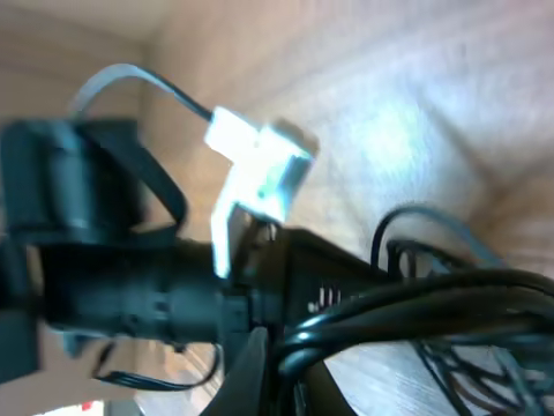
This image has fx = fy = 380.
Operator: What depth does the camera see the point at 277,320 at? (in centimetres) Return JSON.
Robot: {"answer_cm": 16.8}
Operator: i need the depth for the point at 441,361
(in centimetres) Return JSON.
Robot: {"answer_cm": 22.2}
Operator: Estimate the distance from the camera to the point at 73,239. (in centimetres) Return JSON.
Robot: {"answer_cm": 19.2}
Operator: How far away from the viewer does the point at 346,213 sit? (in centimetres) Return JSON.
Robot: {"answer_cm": 29.6}
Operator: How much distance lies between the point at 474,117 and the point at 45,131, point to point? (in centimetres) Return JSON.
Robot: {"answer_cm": 22.7}
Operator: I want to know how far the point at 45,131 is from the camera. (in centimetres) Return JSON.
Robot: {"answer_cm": 17.9}
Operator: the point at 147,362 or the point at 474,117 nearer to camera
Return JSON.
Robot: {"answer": "point at 474,117"}
